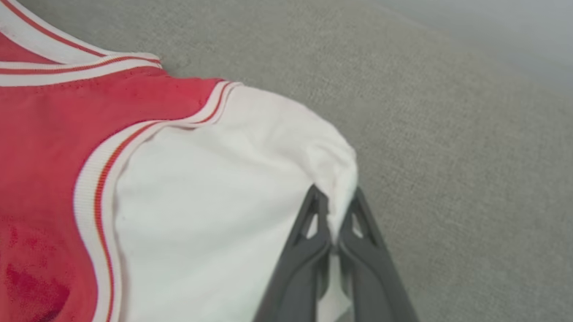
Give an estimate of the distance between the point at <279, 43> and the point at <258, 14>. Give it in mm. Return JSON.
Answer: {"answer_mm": 32}
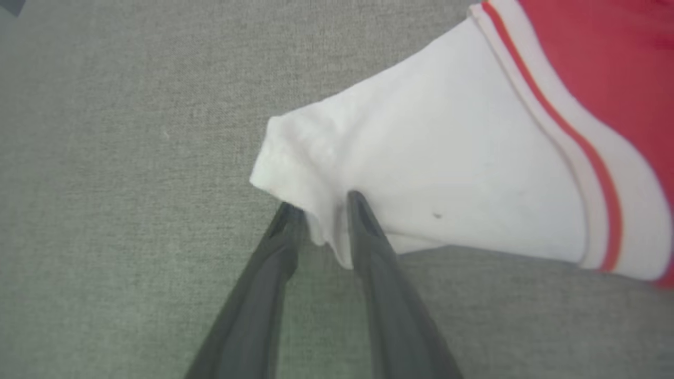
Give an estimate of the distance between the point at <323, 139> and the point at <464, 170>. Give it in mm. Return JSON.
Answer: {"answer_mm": 56}
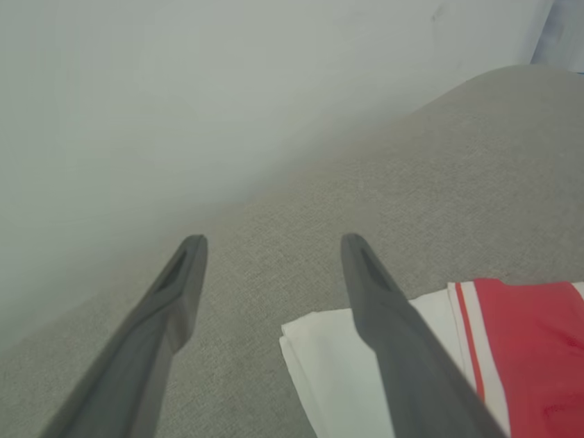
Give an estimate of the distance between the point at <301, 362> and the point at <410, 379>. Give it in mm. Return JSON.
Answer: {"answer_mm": 167}
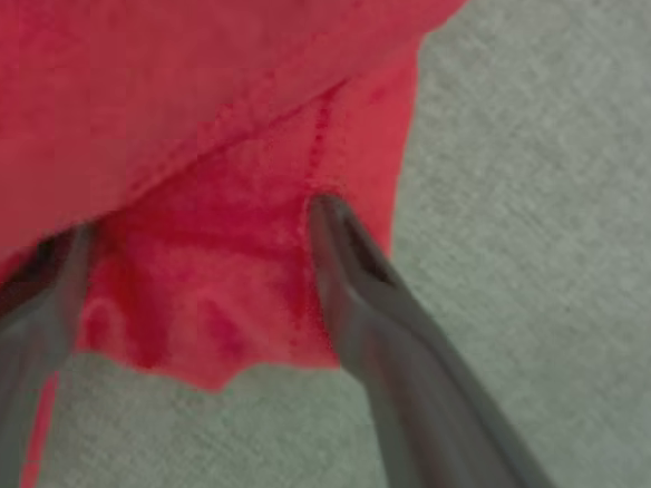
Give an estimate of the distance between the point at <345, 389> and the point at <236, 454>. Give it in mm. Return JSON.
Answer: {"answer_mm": 25}
